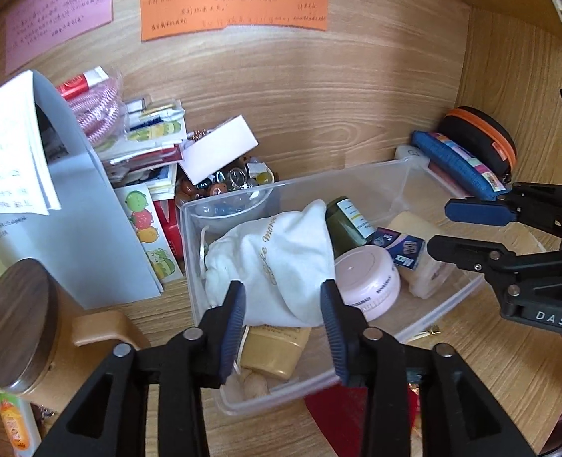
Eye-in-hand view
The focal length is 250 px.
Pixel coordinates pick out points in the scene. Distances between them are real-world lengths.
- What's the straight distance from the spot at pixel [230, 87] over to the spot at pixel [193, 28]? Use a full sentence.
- The segment joining the spot at pixel [230, 87] and the spot at pixel [193, 28] has a length of 8.4cm.
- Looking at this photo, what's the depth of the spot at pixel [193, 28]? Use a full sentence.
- The estimated depth of the spot at pixel [193, 28] from the camera is 17.5cm.
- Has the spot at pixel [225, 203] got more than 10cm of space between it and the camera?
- Yes
